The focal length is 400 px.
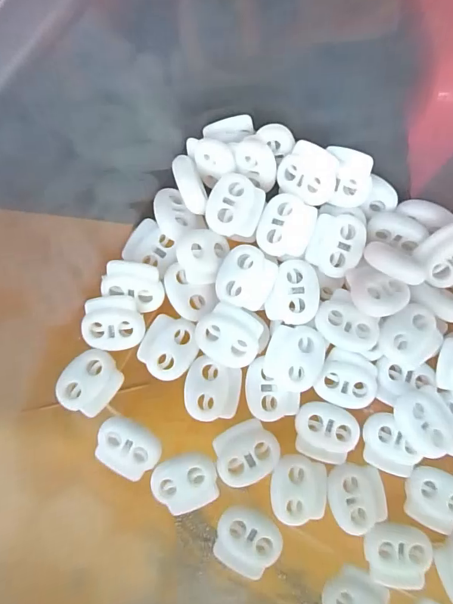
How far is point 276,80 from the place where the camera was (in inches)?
5.38

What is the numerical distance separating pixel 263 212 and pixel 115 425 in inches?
3.49

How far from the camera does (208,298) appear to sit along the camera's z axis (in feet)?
0.466

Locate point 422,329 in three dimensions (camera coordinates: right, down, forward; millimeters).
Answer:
(66, 9, 135)

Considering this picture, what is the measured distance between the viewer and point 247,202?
5.49 inches

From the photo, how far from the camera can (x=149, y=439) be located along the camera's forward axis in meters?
0.132

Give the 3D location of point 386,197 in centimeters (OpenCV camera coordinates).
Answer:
(5.7, -3.8, 14.3)

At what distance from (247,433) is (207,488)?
0.022 m

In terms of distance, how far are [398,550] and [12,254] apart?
0.212m

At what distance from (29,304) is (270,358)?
5.63 inches

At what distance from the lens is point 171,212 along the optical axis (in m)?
0.141

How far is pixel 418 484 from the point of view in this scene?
0.442 feet

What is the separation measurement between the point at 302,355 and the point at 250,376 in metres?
0.020

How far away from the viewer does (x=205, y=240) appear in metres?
0.137

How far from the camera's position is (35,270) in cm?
21.3

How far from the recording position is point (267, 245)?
0.140 m

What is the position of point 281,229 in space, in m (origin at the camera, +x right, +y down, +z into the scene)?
(0.019, -0.025, 0.139)

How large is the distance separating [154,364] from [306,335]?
0.053 metres
